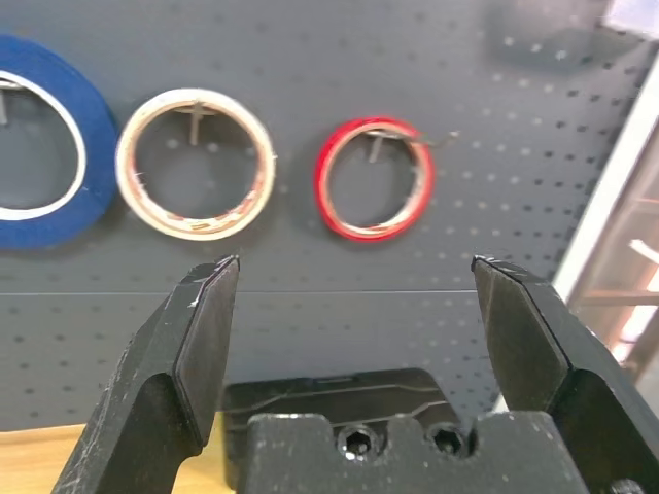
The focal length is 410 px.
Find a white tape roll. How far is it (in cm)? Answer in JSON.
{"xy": [218, 226], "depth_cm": 26.5}
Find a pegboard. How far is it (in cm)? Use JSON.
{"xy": [536, 86], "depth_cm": 31.3}
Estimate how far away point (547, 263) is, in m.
0.401
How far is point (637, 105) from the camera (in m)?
0.351
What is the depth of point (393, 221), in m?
0.316
